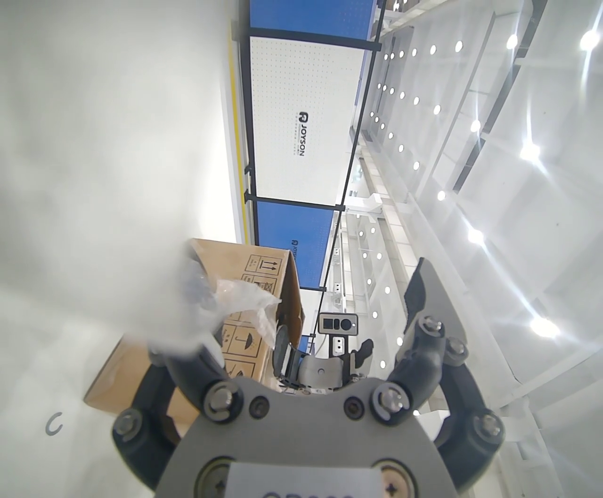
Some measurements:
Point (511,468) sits 417.3 cm from the camera.
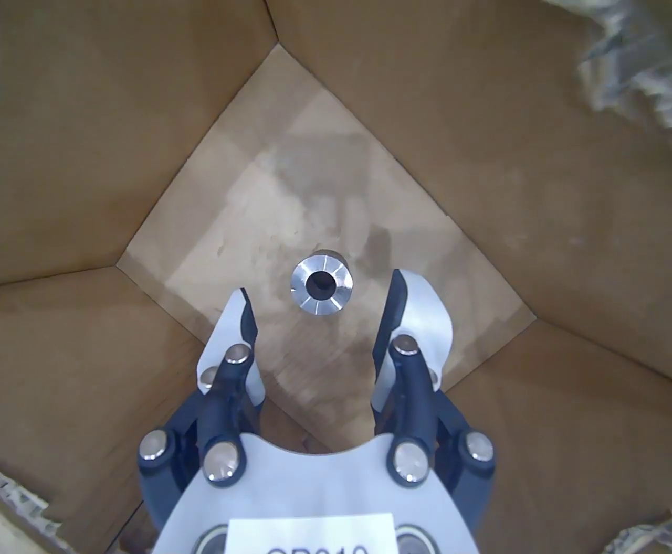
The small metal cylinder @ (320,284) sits 16.5 cm from the camera.
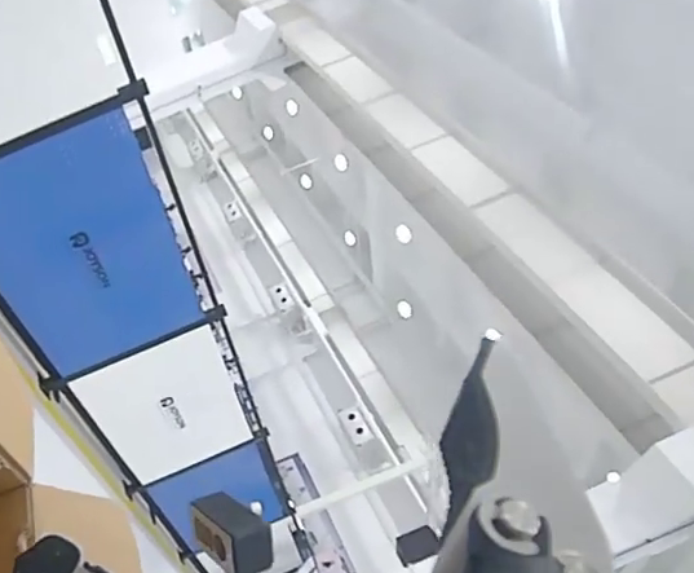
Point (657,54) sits 822.8 cm from the camera.
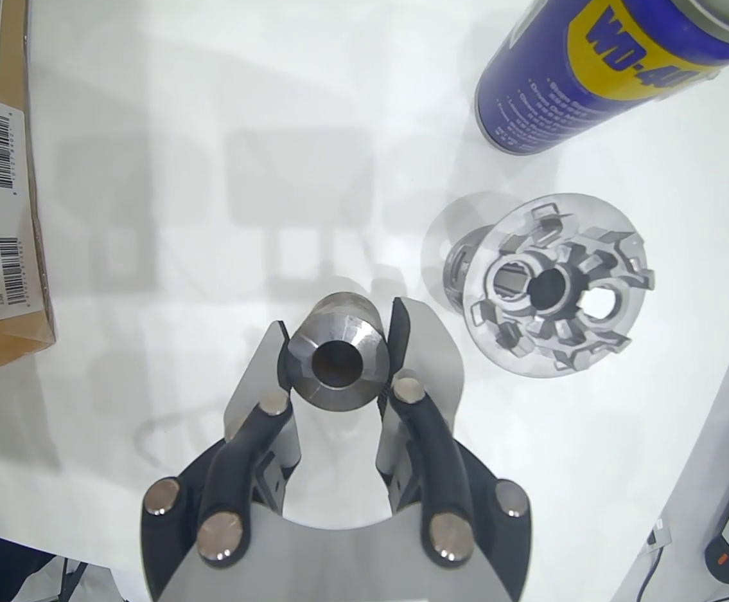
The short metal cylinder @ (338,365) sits 10.2 cm from the camera.
